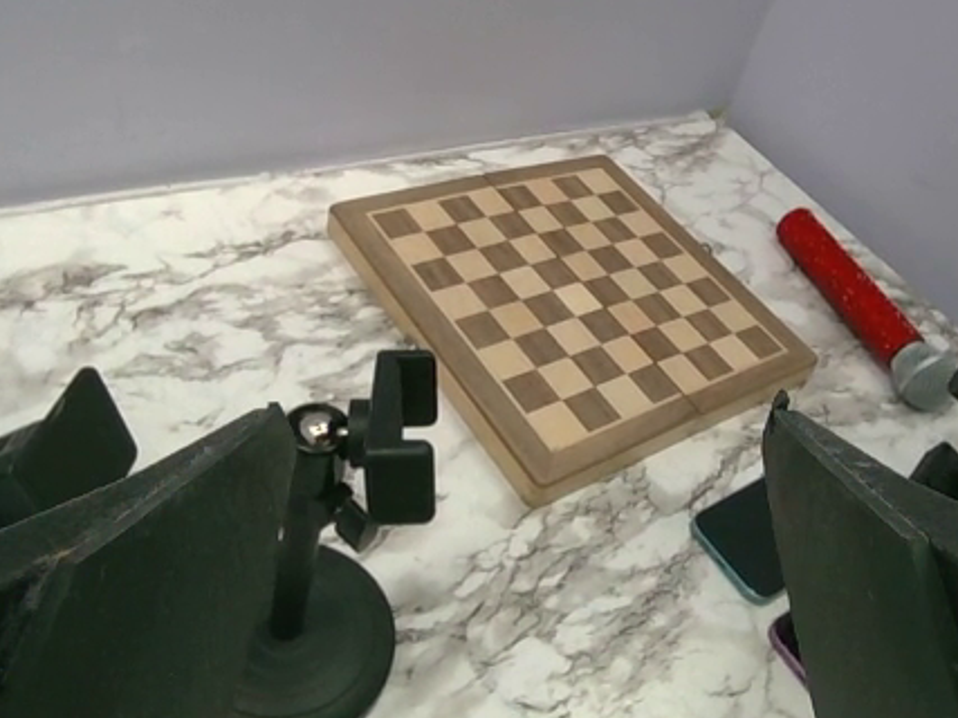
Left or right of the claw is the black phone stand at <319, 658>?
Answer: Left
I need the approach-axis distance from the fingertips to the black phone stand at <319, 658>.
Answer: 6.9 centimeters
